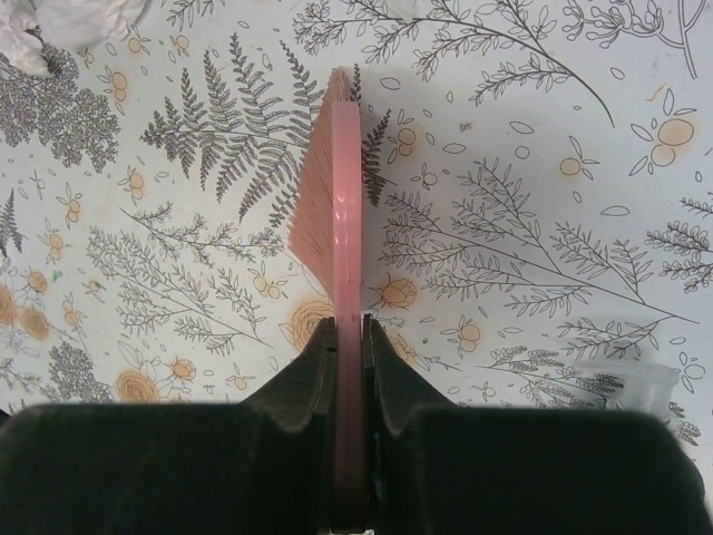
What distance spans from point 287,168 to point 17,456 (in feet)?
0.742

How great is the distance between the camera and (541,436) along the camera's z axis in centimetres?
3.2

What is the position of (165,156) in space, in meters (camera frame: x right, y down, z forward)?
(-0.118, -0.071, 0.268)

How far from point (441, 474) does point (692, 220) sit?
0.219 m

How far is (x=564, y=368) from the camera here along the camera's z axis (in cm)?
22.8

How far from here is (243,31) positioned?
0.231 metres

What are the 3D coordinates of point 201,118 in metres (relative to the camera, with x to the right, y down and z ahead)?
(-0.091, -0.089, 0.254)

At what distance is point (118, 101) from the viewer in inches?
10.54

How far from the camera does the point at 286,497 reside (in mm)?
50

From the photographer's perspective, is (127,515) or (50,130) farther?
(50,130)

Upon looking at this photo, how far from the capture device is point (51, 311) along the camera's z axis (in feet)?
1.116

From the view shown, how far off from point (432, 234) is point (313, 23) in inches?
4.83

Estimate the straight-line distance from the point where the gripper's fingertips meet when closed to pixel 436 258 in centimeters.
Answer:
9.8

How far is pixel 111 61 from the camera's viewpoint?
26.1cm

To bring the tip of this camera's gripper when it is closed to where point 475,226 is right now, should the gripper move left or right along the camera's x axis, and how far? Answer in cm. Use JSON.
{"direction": "right", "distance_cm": 6.1}

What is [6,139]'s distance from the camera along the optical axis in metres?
0.305

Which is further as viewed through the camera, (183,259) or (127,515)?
(183,259)

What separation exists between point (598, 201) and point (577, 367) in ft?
0.282

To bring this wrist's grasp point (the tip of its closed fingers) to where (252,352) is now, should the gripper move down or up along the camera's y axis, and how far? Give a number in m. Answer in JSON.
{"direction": "down", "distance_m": 0.034}

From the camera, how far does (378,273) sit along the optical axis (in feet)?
0.806

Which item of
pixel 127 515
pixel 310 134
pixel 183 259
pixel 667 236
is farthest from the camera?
pixel 183 259

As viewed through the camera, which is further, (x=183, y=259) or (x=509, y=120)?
(x=183, y=259)

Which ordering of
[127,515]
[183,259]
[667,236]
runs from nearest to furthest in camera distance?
[127,515] < [667,236] < [183,259]

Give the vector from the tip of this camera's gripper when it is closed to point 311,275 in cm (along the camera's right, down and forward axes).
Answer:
(-2.6, -1.7, 11.0)

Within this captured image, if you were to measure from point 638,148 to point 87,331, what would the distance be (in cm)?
37.5

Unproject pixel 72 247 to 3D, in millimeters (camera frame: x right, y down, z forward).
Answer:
(-206, -18, 314)

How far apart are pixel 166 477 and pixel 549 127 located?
0.700 feet
